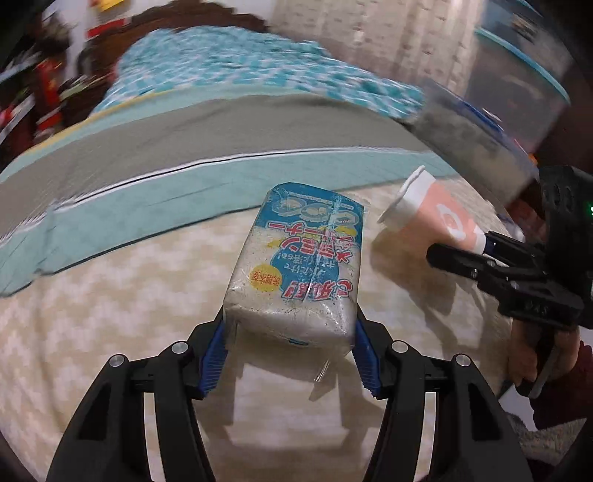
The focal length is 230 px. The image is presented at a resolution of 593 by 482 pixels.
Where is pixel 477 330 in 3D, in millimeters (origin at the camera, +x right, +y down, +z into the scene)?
(193, 85, 163)

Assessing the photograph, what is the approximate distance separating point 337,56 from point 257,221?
193.4 centimetres

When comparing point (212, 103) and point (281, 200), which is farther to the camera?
point (212, 103)

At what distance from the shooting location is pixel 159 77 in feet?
1.833

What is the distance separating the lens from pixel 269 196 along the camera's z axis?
13.9cm

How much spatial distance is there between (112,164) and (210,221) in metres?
0.164

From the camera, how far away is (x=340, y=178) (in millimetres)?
255

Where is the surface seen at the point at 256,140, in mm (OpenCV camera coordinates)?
(-45, -142, 274)

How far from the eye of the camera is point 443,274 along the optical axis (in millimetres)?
196

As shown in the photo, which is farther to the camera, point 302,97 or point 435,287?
point 302,97

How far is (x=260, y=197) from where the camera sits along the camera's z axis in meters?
0.205

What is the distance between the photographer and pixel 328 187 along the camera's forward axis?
236mm

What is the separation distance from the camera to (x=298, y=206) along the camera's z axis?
13.3cm

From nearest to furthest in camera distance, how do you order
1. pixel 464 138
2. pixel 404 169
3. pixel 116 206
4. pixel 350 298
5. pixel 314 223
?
1. pixel 350 298
2. pixel 314 223
3. pixel 116 206
4. pixel 404 169
5. pixel 464 138

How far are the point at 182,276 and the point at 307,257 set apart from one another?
90mm

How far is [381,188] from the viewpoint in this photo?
0.263 meters

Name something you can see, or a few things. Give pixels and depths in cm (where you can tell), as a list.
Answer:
- cup (434, 211): 13.5 cm
- dark bin (482, 122)
- beige zigzag cover (111, 315): 11.2 cm
- teal patterned bedspread (241, 74)
- blue-and-white plastic packet (300, 267): 10.8 cm
